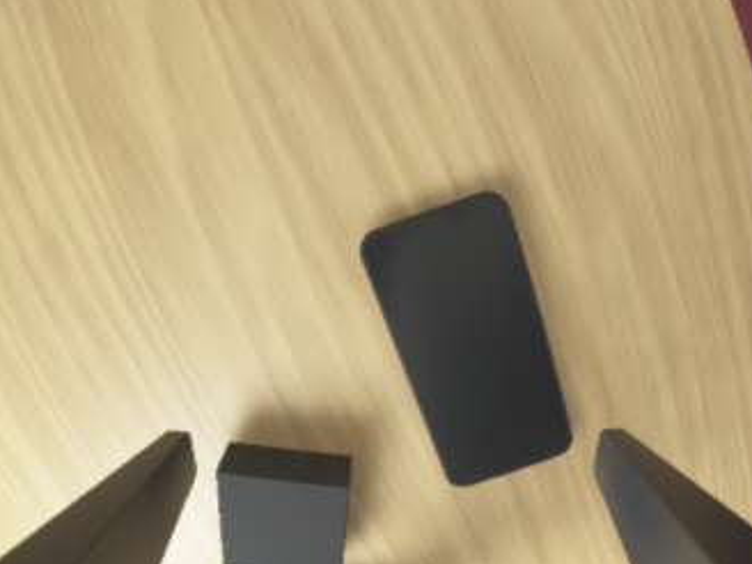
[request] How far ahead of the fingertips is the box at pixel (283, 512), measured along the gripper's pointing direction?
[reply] 13.0 cm.
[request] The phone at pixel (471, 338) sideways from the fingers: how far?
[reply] Right 3.6 cm.
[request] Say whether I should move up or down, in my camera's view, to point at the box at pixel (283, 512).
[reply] Down.
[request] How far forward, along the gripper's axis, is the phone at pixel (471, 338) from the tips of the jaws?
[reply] 15.1 cm.
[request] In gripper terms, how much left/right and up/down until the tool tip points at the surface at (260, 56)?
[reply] Left 6.0 cm, up 9.7 cm.
